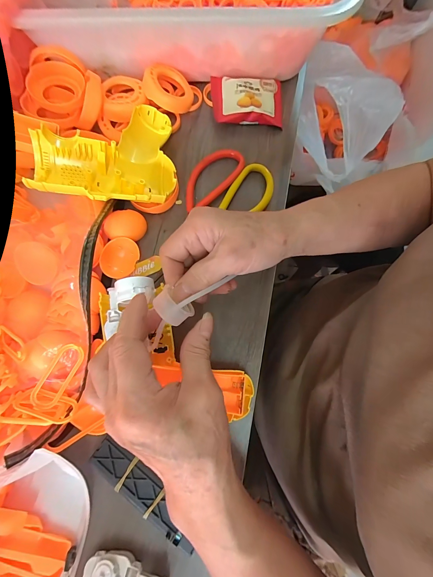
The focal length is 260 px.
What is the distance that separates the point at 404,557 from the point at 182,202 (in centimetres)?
31.8

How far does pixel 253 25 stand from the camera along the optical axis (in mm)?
243

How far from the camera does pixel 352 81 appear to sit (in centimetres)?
42.0

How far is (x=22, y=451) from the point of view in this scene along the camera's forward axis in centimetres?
19.7

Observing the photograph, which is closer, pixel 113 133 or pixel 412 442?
pixel 412 442

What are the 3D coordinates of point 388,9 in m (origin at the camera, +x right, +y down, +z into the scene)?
(0.388, -0.629, 0.574)

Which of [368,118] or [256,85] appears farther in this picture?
[368,118]

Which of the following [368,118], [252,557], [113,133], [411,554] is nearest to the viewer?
[411,554]

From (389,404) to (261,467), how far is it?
0.192 m

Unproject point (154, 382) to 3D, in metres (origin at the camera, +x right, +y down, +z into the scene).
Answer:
(-0.035, 0.054, 0.145)

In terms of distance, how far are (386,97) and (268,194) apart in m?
0.332

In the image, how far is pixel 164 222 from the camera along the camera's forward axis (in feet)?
0.945

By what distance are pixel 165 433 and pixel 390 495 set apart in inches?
5.03

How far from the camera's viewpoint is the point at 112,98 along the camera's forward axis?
0.298 m

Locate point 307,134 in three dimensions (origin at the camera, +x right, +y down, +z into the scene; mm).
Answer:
(157, -264, 438)

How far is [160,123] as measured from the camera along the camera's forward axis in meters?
0.301

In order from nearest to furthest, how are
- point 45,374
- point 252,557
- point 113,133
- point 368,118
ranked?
point 252,557 → point 45,374 → point 113,133 → point 368,118

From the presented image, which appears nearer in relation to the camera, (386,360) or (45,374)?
(386,360)

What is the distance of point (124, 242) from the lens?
0.266 meters

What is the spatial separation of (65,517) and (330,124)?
2.603 ft

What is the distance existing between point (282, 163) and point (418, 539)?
337 mm

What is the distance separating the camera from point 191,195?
28.9cm

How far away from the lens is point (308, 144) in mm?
445
